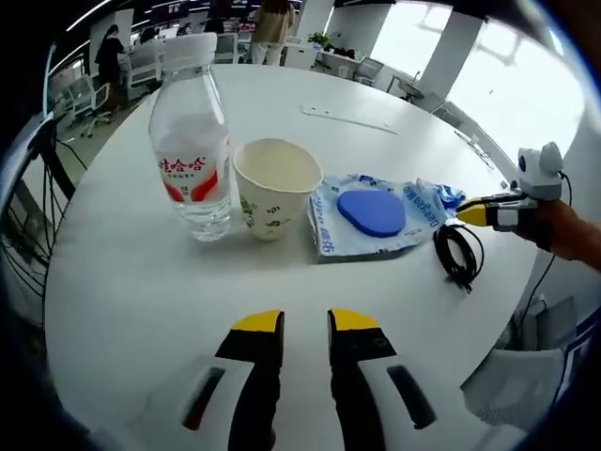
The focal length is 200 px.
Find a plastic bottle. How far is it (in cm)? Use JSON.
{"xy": [186, 127], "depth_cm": 8.7}
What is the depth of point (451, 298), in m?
0.209
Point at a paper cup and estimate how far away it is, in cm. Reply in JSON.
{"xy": [278, 174], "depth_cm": 18.3}
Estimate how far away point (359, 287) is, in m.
0.193
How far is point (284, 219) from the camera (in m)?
0.171
